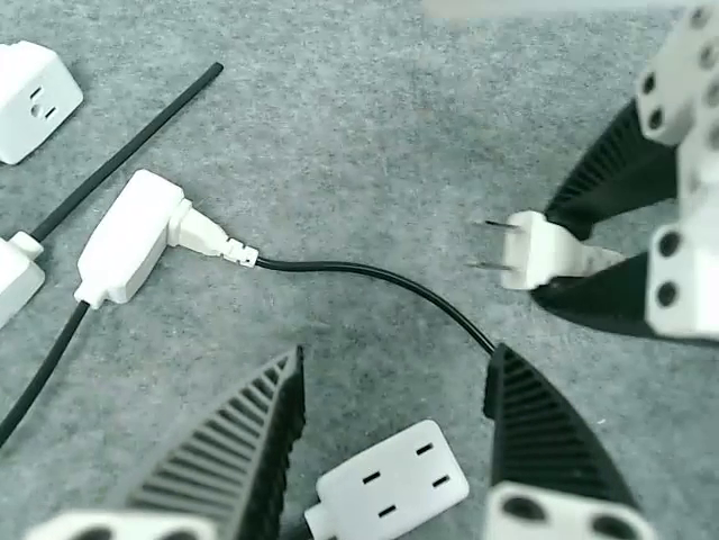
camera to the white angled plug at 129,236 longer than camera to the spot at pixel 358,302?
No

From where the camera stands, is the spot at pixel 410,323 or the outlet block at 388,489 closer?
The outlet block at 388,489 is closer to the camera.

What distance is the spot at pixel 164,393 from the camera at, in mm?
About 200 mm.

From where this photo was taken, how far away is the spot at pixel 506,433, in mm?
Depth: 92 mm.

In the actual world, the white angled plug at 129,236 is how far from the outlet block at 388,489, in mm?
Just about 134 mm.

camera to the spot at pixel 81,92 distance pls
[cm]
About 24.7 cm.

